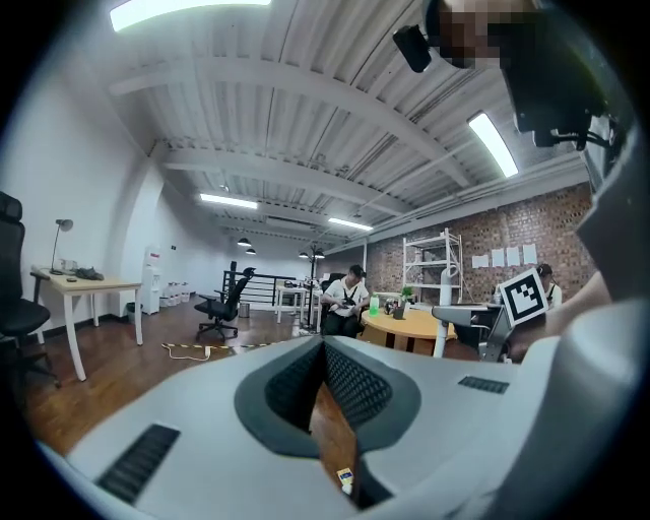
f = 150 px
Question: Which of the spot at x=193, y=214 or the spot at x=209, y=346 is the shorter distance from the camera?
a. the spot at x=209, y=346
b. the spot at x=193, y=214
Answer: a

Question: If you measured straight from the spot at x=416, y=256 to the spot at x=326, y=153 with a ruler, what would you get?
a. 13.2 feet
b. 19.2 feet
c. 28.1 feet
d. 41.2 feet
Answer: a

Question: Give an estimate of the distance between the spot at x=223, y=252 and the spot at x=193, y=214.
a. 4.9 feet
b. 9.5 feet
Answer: b

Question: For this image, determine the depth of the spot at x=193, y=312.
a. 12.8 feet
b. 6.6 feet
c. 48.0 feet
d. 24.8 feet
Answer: a

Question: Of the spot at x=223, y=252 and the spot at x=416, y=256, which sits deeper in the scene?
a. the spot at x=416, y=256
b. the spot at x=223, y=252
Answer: b

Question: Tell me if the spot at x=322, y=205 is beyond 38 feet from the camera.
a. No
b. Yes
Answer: a

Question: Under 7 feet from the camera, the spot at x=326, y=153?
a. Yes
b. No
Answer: b

